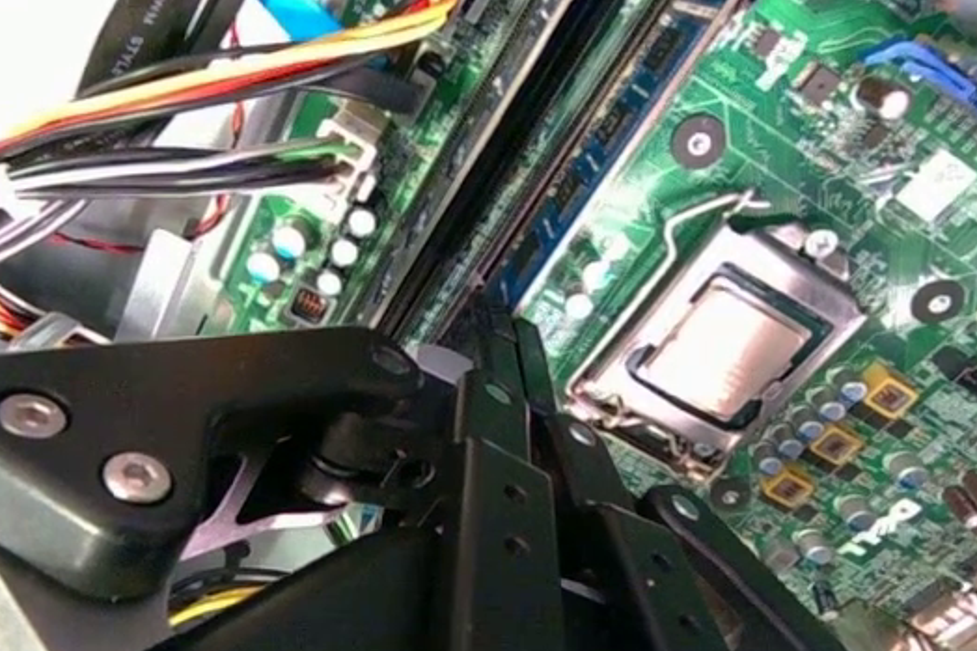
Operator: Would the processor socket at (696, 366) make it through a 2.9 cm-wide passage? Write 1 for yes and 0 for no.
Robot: 0
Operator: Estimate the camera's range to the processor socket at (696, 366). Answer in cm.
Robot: In this image, the depth of the processor socket at (696, 366) is roughly 18.8 cm.
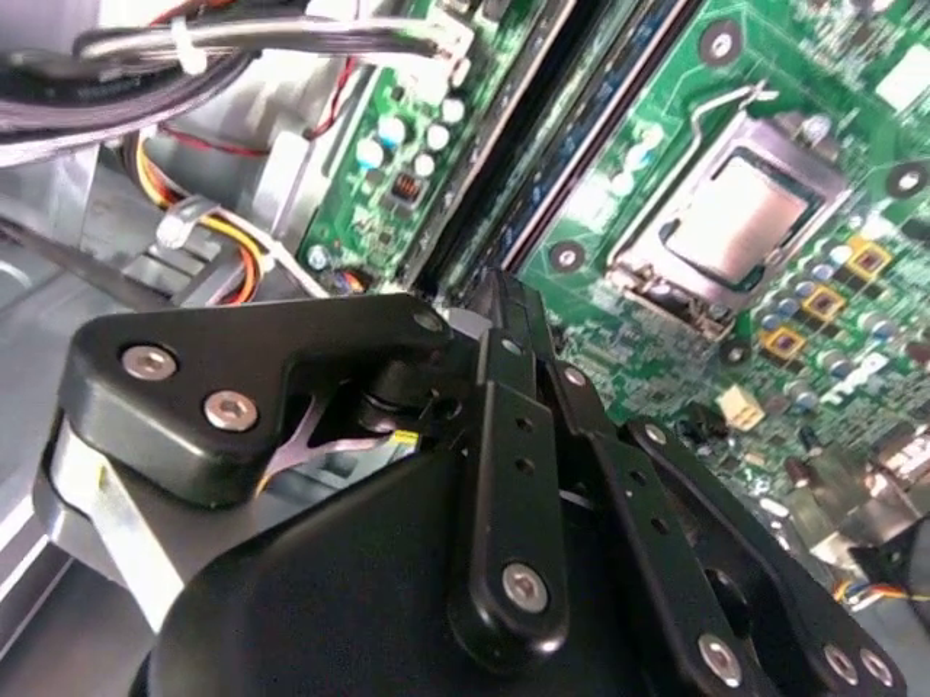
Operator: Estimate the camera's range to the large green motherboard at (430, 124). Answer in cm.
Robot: In this image, the depth of the large green motherboard at (430, 124) is roughly 16.6 cm.
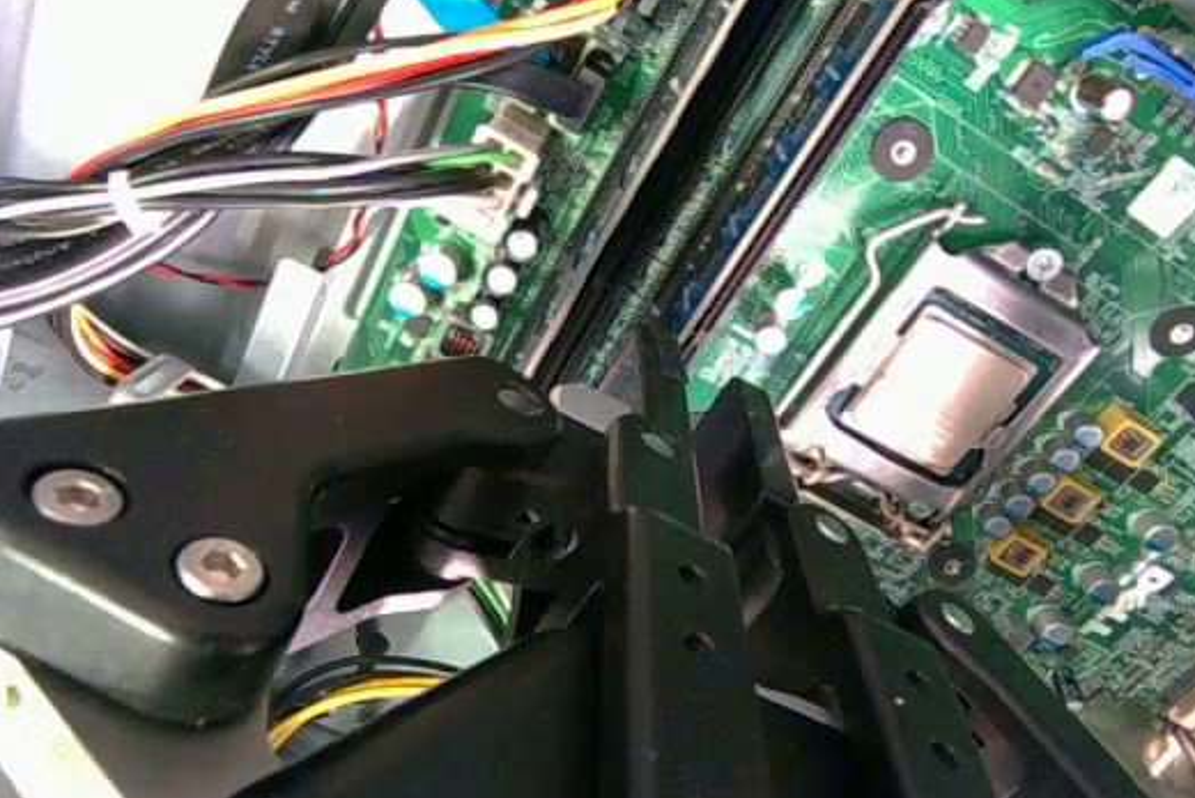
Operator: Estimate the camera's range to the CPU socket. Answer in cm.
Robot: In this image, the depth of the CPU socket is roughly 19.9 cm.
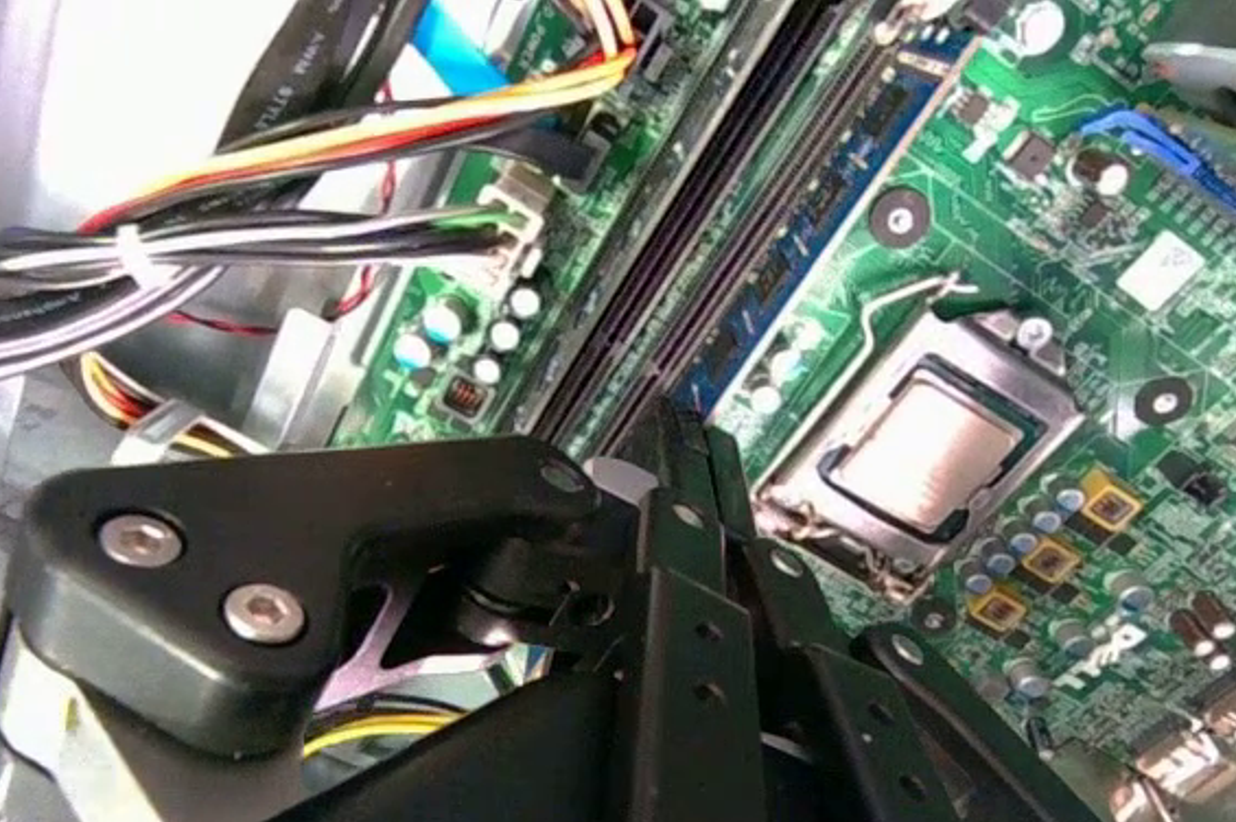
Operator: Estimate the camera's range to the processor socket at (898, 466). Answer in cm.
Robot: In this image, the depth of the processor socket at (898, 466) is roughly 19.7 cm.
